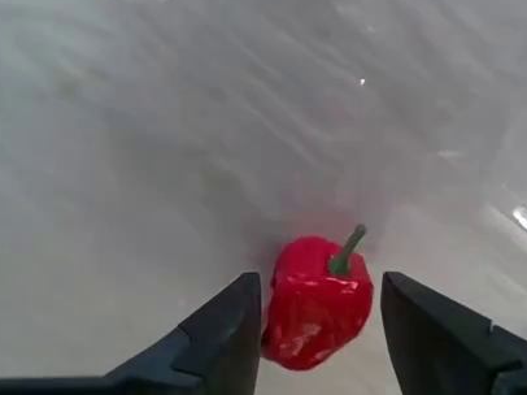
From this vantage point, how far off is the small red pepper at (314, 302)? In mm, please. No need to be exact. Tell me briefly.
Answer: Looking through the camera, the small red pepper at (314, 302) is about 94 mm away.
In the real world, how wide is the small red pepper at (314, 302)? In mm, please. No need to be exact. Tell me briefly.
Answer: Measured across, the small red pepper at (314, 302) comes to 23 mm.
